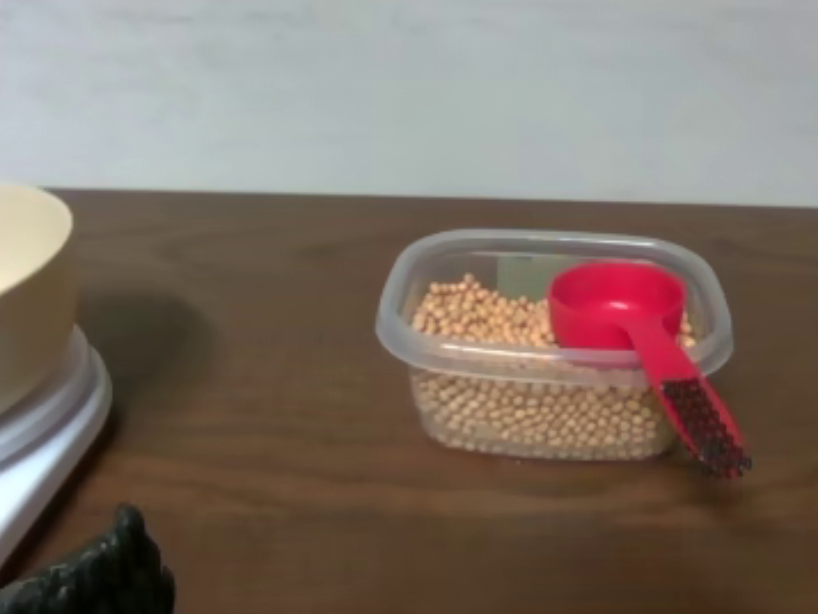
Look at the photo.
Along where the gripper points, the separation between its tips and the container @ x=521, y=397 is 205mm.
Along the gripper's pointing direction, the red scoop lies ahead of the fingertips by 271mm.
Horizontally, the red scoop is offset from the gripper to the right.
